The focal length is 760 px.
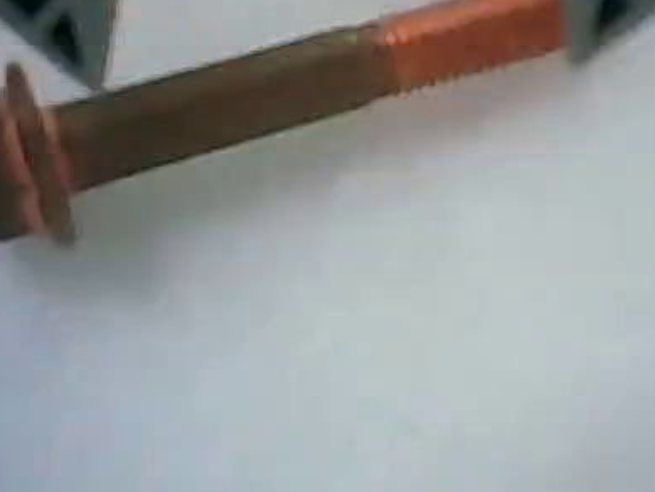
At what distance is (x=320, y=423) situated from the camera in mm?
226

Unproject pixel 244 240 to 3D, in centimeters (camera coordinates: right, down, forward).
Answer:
(-2.1, -0.1, 19.6)

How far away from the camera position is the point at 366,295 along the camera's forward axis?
20.6cm

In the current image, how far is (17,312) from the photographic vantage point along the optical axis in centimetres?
20.2

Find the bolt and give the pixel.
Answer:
(253,105)

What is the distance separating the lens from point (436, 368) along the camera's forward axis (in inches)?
8.59

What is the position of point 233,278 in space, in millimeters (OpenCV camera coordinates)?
(-25, 9, 201)

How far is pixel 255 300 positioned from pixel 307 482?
0.066 metres

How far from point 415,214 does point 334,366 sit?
0.167ft

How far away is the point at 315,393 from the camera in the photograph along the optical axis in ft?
0.723

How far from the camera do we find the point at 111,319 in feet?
0.673

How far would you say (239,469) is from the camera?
9.16 inches

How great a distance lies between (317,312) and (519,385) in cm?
6.2

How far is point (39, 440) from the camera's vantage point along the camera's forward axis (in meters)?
0.222

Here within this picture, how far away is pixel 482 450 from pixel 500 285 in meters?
0.056
